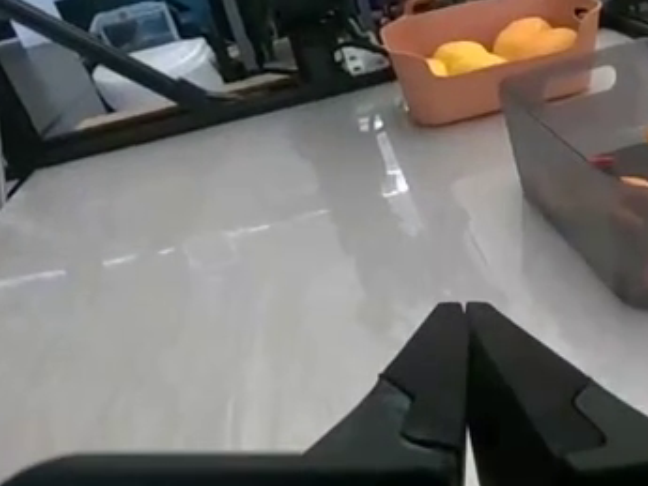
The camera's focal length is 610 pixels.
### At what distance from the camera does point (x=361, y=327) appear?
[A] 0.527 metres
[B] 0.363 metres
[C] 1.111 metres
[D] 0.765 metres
[B]

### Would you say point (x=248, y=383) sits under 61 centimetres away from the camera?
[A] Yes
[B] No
[A]

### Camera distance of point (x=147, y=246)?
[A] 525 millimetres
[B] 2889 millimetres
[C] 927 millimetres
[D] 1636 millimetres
[A]

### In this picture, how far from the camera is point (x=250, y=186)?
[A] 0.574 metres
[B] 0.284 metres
[A]

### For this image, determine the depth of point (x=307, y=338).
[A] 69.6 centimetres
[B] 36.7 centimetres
[B]

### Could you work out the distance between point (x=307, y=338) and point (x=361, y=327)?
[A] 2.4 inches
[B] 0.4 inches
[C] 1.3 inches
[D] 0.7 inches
[C]

